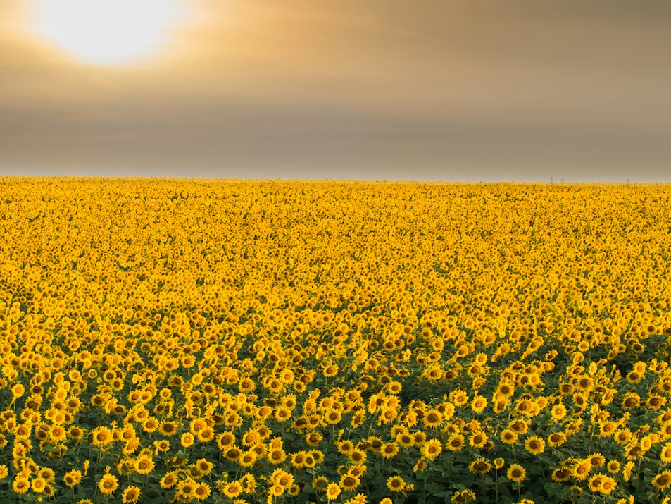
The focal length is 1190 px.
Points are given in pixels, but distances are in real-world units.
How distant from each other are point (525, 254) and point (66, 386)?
1526 centimetres

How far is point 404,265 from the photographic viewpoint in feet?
72.4

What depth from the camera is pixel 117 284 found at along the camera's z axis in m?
18.9

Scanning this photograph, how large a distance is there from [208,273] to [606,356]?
32.4 feet

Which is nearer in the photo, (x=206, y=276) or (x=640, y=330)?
(x=640, y=330)

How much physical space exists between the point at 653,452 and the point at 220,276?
12.8 meters

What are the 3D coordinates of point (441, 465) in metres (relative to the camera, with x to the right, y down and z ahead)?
(0.74, 1.50, 8.31)

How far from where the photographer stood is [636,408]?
377 inches

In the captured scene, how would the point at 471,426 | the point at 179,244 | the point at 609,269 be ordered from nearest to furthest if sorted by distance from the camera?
the point at 471,426
the point at 609,269
the point at 179,244

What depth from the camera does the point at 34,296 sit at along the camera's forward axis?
17.3 m

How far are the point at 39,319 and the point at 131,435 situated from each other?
6.15 m

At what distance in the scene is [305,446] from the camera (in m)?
8.80

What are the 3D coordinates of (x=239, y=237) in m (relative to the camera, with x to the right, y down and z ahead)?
(-2.21, -0.30, 27.42)

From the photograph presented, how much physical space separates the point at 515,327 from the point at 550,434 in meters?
4.77

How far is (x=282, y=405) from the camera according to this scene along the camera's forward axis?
361 inches

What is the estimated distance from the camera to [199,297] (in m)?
16.7

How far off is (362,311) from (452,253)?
8.92 m

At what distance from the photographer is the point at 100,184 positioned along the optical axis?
4577cm

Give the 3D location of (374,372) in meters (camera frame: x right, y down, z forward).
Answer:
(0.36, 1.12, 11.01)

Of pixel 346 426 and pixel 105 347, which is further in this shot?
pixel 105 347

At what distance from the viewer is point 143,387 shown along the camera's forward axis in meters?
9.93

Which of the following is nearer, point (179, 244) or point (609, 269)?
point (609, 269)

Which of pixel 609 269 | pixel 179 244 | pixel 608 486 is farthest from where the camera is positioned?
pixel 179 244
